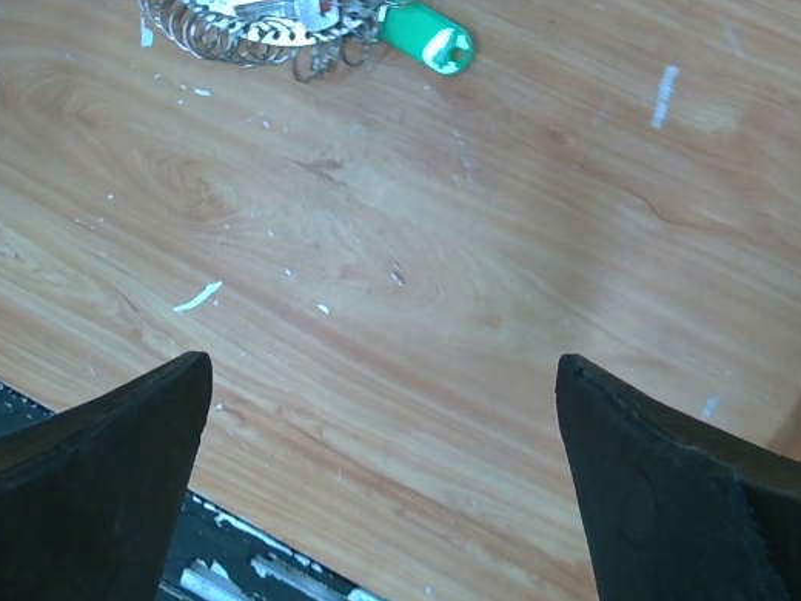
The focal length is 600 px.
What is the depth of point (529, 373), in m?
0.293
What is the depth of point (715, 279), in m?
0.267
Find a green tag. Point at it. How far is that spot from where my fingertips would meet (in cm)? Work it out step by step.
Where the fingertips would meet: at (380, 369), depth ≈ 14.9 cm
Green tag: at (422, 33), depth ≈ 26.8 cm
Ahead = object depth - fingertip depth = 26.8 - 14.9 = 11.9 cm
Right of the fingertips ≈ 1.4 cm
Down from the fingertips ≈ -13.5 cm
Distance = sqrt(ahead^2 + right^2 + down^2) = sqrt(11.9^2 + 1.4^2 + (-13.5)^2) = 18.1 cm
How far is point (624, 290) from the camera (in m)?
0.277
